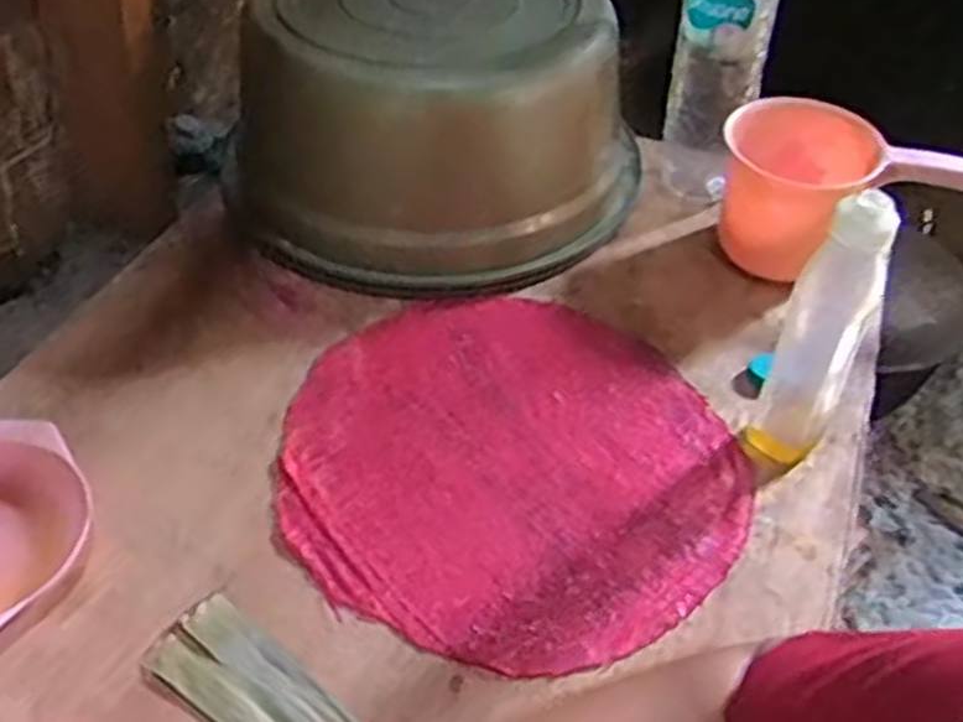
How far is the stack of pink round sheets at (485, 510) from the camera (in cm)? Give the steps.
Endpoints: (277, 486), (754, 486)
Physical size: about 35.8 cm
Apparent size = 754 - 277 = 477 px
Focal length: about 990 px
Distance from the camera = focal length * physical size / apparent size = 990 * 35.8 / 477 = 74.3 cm
